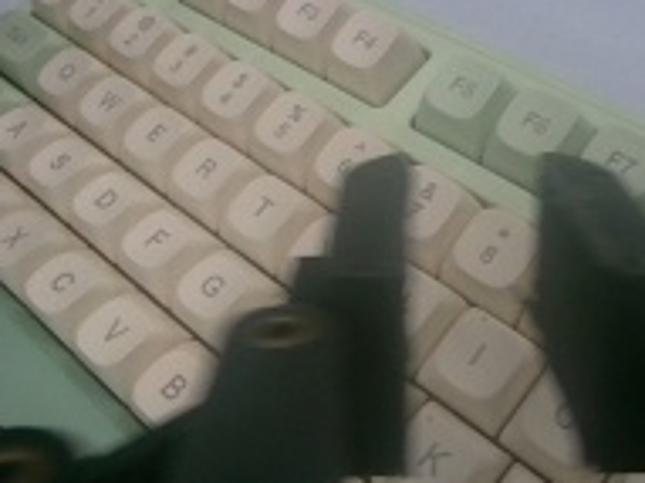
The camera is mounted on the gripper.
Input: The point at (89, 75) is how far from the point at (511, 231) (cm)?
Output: 11.8 cm
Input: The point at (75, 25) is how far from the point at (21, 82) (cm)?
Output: 2.1 cm
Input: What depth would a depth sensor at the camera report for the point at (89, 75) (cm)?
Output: 19.3 cm
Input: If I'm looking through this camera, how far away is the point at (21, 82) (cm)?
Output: 20.4 cm
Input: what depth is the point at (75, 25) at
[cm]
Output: 20.3 cm
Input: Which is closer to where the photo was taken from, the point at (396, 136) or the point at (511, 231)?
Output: The point at (511, 231)
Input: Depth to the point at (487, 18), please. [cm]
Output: 21.8 cm
